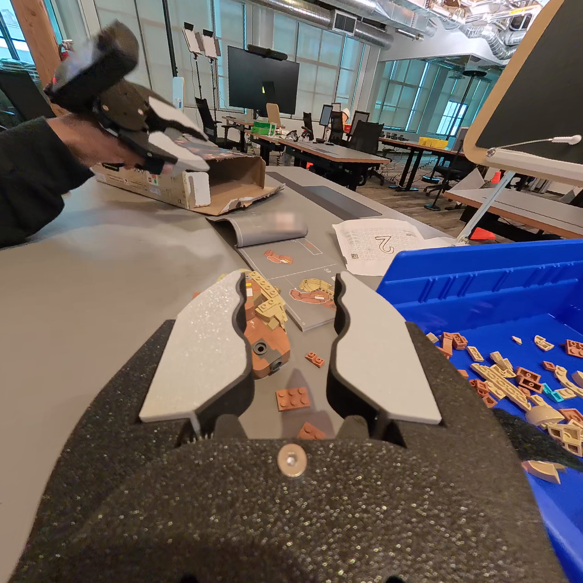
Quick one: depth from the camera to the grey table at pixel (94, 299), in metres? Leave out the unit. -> 0.258
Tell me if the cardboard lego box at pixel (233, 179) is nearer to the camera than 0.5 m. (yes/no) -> No
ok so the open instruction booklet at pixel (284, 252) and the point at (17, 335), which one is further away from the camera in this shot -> open instruction booklet at pixel (284, 252)
